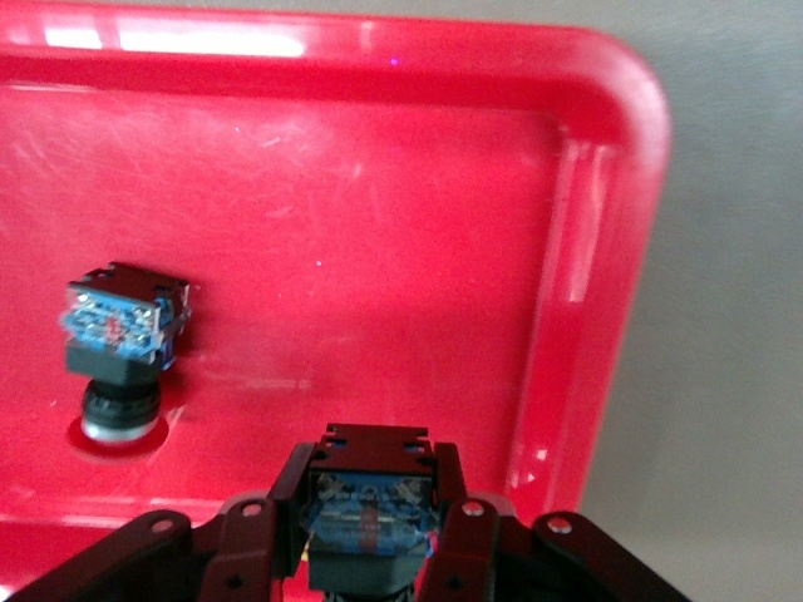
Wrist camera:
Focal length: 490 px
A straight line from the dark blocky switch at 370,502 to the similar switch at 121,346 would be 11.8 cm long.
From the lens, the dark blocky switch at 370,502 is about 12.9 cm away.
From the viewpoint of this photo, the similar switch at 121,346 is 18.3 cm away.
